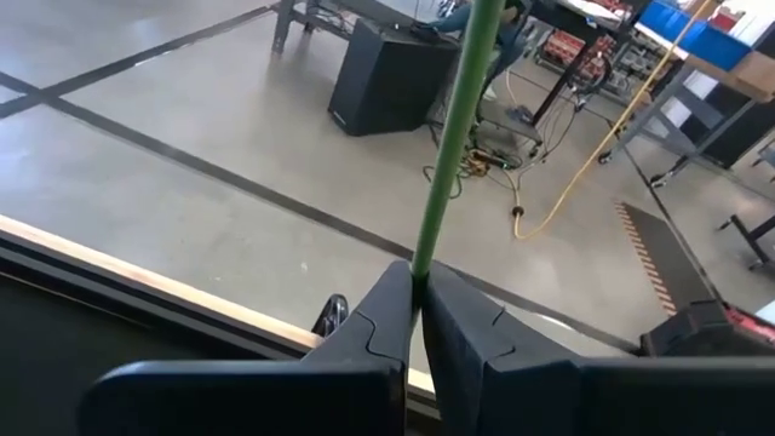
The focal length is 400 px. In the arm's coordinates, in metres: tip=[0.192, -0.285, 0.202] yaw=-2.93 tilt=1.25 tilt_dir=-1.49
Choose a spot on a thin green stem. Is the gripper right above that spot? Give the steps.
Thin green stem: at (454, 133)
Going straight down, the gripper lands at: (423, 281)
Error right in the picture ≈ -0.010 m, after correcting for the viewing angle (in raw pixels, the point is right of the landing spot)
Error up in the picture ≈ 0.004 m
Picture right, in the arm's axes = (cos(yaw), sin(yaw)) = (cos(-2.93), sin(-2.93)) = (-0.978, -0.210)
Picture up, in the arm's axes = (-sin(yaw), cos(yaw)) = (0.210, -0.978)
Move = error right · picture right + error up · picture up = -0.010 · (-0.978, -0.210) + 0.004 · (0.210, -0.978) = (0.011, -0.002) m
New position = tip + move = (0.192, -0.285) + (0.011, -0.002) = (0.203, -0.287) m
Distance to move = √(0.011² + (-0.002)²) = 0.011 m
Lined up (within 0.02 m)? 0.011 < 0.02, so yes
